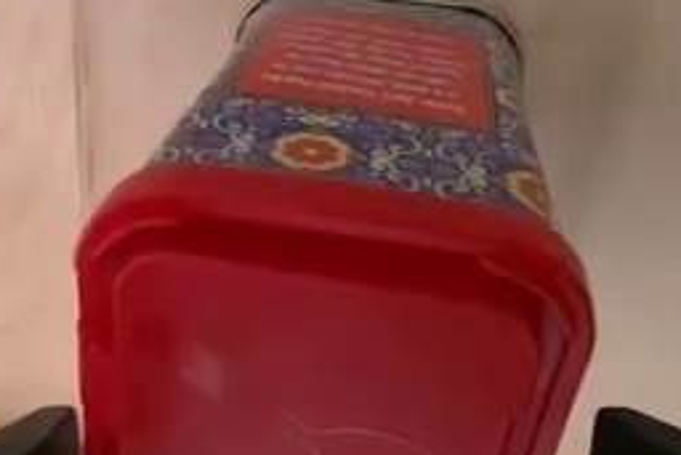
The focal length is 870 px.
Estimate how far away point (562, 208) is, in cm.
15.1
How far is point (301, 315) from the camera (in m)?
0.07
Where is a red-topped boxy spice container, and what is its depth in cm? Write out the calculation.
Pixel: (333, 331)
Edge pixels: (82, 308), (580, 370)
Apparent size = √((580 − 82)² + (370 − 308)²) = 502 px
Actual size ≈ 4.5 cm
Distance from the camera = focal length × actual size ÷ apparent size = 870 × 4.5 ÷ 502 = 7.8 cm
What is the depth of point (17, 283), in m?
0.18
